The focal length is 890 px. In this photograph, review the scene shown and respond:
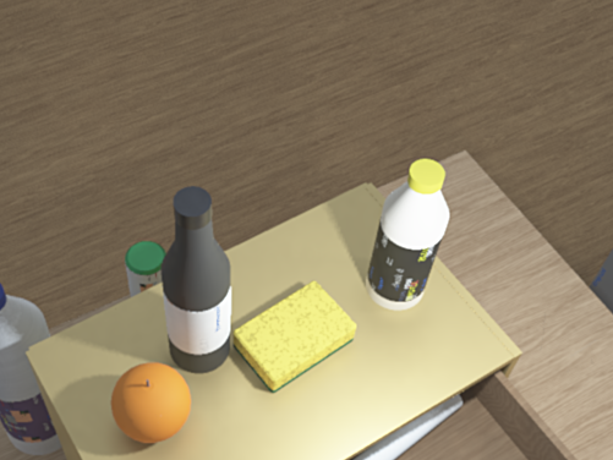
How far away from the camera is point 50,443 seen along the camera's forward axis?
1061mm

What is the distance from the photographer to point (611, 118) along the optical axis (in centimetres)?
240.4

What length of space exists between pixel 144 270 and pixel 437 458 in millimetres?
422

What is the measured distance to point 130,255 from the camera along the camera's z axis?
1.10m

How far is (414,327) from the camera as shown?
2.942ft

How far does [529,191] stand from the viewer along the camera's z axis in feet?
7.33

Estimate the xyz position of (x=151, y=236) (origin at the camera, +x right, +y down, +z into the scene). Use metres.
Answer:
(-0.367, 0.016, 2.069)

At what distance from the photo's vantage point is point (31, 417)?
3.255ft

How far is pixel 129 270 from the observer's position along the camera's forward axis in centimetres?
110.2

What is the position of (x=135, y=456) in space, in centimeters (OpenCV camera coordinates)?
(-15.6, 20.7, 79.2)

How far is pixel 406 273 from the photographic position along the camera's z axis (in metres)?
0.85
